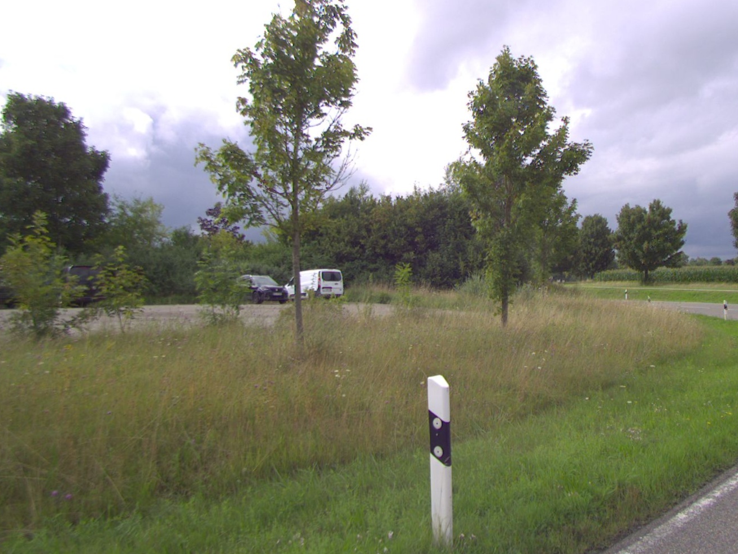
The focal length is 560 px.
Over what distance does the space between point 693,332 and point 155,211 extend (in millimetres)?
35093

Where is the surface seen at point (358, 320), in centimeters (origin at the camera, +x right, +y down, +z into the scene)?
(-21, 103, 1376)

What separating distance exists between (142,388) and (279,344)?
2.48 m

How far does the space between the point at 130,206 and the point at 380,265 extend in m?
16.5

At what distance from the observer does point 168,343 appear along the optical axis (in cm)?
1045

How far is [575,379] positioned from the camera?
9.09 meters

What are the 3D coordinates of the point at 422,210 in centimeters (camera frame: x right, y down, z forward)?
(370, -435, 3781)

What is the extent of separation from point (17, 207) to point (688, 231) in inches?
2628

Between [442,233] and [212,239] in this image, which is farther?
[212,239]

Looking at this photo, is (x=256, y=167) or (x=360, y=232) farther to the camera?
(x=360, y=232)

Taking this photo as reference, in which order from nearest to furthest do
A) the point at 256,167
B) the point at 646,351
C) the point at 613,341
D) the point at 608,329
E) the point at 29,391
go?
the point at 29,391 → the point at 256,167 → the point at 646,351 → the point at 613,341 → the point at 608,329

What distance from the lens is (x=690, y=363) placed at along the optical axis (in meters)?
11.4

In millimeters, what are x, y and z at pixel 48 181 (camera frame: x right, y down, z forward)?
(-17086, -4914, 32389)

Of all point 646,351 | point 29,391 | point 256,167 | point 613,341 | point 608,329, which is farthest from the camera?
point 608,329

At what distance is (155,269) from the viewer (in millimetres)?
32193

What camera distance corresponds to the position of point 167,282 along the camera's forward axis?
110 ft

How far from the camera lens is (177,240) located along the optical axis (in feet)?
132

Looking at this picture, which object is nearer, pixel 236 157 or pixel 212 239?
pixel 236 157

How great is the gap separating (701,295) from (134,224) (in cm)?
4815

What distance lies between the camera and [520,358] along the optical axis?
9.70 meters

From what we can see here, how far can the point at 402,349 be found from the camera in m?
10.9

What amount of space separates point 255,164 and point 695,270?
7727 cm

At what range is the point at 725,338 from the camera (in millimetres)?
17318
